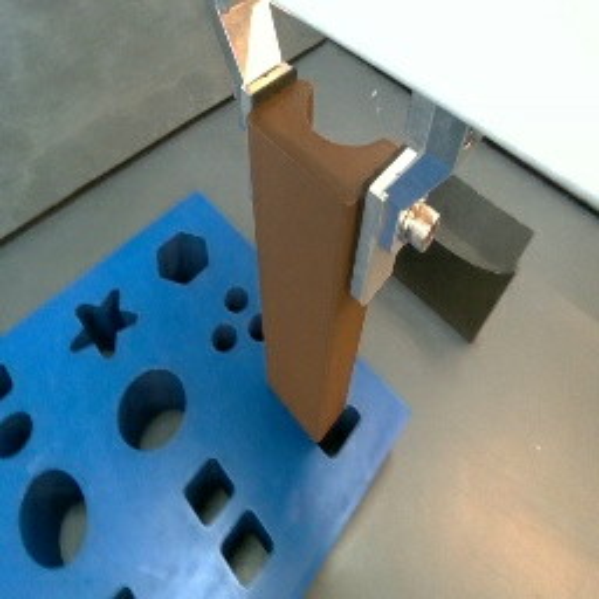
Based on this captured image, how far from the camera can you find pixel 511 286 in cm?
35.9

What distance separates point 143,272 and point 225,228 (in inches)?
2.75

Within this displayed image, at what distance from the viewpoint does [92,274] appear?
10.81 inches

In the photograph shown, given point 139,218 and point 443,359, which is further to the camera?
point 139,218

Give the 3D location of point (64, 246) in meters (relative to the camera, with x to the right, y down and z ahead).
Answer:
(-0.219, -0.040, 0.349)

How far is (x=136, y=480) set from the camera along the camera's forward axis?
0.209m

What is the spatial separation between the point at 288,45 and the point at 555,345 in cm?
43.4

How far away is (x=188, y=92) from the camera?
1.437 feet

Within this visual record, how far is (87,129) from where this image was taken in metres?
0.378

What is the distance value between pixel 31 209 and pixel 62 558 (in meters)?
0.250

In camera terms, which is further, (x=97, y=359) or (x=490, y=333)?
(x=490, y=333)

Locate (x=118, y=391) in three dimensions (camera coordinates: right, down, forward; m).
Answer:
(-0.112, 0.043, 0.233)

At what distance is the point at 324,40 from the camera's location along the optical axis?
56.2 cm

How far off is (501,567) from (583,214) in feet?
1.092

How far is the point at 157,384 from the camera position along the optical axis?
0.254 metres

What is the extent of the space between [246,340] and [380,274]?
141 mm

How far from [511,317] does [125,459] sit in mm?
335

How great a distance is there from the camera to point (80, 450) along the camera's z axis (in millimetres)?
215

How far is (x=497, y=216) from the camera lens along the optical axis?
0.362 m

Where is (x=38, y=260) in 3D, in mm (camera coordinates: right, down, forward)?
(-237, -29, 339)

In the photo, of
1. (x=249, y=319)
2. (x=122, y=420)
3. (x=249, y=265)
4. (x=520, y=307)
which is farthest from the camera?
(x=520, y=307)

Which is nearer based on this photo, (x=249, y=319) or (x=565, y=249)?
(x=249, y=319)

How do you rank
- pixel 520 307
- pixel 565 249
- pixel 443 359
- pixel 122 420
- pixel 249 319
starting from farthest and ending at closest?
pixel 565 249, pixel 520 307, pixel 443 359, pixel 249 319, pixel 122 420
